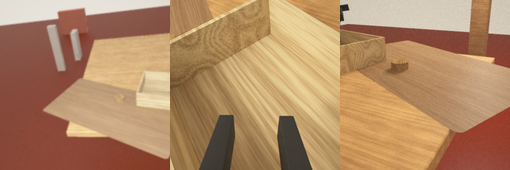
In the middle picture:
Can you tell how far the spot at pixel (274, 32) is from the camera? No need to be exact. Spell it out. two hundred eighty millimetres
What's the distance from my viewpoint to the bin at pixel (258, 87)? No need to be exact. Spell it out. two hundred thirty-six millimetres
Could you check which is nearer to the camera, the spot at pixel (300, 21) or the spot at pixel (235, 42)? the spot at pixel (300, 21)
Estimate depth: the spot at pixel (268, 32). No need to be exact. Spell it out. two hundred eighty-nine millimetres
